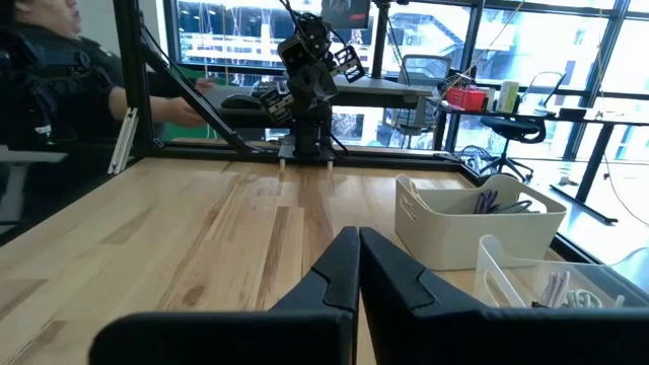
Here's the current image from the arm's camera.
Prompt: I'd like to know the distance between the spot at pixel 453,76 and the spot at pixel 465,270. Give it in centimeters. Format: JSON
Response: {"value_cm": 241.5}

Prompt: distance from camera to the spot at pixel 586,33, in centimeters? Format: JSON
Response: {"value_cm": 353.9}

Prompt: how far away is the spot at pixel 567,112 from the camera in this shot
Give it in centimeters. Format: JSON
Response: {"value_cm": 237.9}

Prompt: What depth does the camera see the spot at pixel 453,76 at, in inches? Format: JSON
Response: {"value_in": 98.6}

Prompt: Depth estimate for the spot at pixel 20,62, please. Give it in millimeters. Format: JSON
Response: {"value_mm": 668}

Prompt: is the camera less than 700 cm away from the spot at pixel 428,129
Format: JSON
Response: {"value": true}

